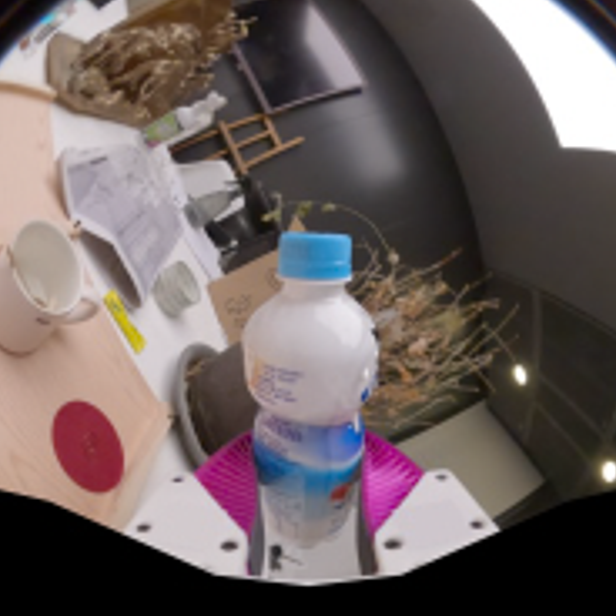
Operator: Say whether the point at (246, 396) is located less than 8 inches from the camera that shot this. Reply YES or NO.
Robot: NO.
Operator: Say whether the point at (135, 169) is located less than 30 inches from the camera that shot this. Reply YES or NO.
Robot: YES.
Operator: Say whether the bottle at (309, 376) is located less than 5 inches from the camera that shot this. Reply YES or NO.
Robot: YES.
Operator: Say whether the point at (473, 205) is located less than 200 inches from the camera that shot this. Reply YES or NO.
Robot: YES.
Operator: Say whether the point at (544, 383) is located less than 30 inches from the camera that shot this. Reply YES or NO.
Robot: NO.
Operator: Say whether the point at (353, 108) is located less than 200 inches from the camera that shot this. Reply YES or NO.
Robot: YES.
